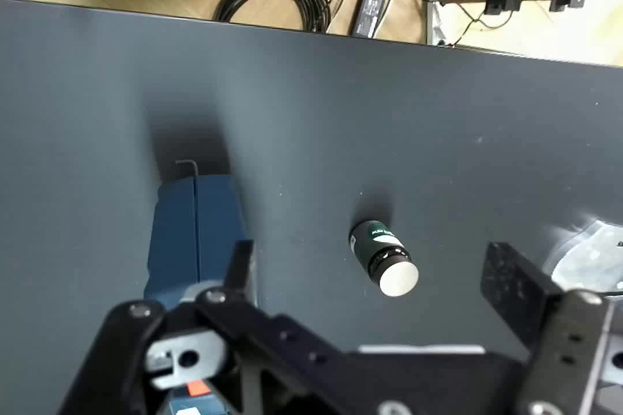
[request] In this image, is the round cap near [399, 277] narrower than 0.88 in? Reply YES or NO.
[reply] NO
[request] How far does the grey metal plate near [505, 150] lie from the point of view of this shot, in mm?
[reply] around 648 mm
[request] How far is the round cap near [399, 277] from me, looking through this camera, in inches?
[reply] around 22.1 in
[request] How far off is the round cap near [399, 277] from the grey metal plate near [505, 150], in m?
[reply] around 0.271 m
